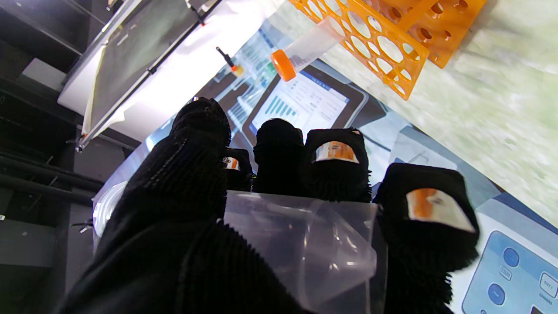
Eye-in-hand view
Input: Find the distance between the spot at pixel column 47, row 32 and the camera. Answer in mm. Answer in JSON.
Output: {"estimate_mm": 3305}
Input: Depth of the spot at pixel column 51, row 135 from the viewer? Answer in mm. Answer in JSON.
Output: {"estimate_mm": 3466}
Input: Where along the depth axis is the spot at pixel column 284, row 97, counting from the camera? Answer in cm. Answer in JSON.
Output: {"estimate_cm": 88.4}
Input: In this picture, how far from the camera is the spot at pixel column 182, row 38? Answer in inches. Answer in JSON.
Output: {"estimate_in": 51.3}
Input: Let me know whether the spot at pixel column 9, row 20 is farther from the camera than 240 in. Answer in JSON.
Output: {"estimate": false}
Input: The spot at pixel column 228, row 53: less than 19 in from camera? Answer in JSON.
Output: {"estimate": false}
